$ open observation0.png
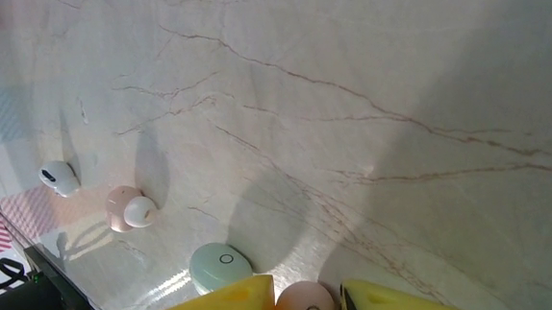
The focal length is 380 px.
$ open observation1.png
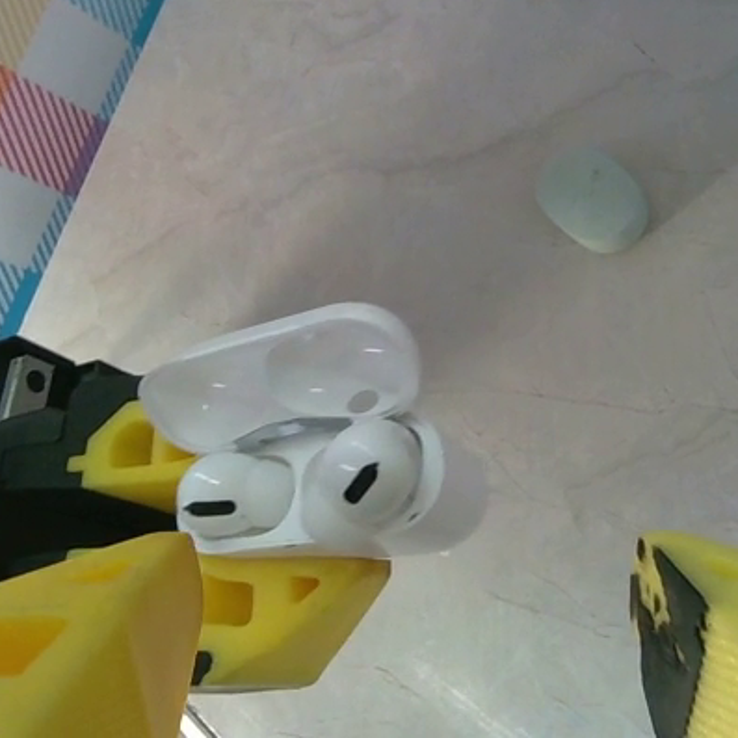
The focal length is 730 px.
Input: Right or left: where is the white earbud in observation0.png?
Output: left
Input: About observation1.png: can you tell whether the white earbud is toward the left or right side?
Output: left
